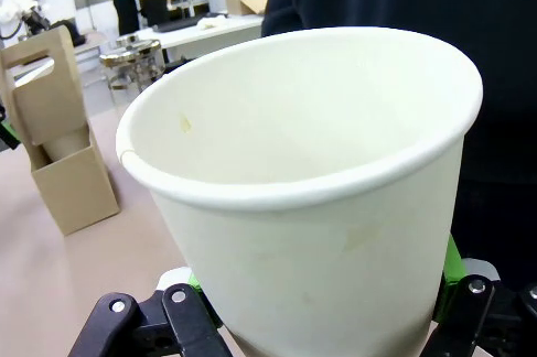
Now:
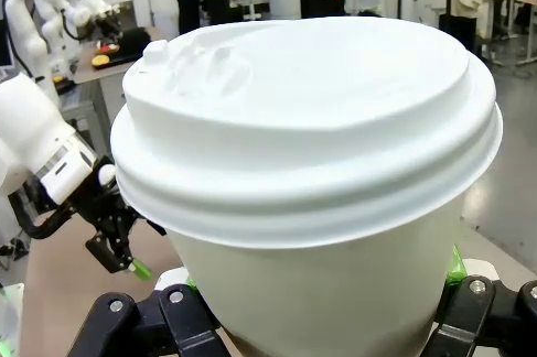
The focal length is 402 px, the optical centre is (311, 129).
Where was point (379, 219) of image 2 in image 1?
moved
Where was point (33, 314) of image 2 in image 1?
out of view
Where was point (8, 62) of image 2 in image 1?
out of view
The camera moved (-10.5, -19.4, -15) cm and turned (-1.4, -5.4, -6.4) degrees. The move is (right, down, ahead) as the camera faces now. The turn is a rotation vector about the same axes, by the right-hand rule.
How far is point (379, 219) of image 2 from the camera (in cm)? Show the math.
Match in image 1: it moved, so can't triangulate
Estimated depth ≈ 6.3 cm
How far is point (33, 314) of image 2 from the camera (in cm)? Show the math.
Match in image 1: out of view, so can't triangulate
Estimated depth ≈ 53.9 cm
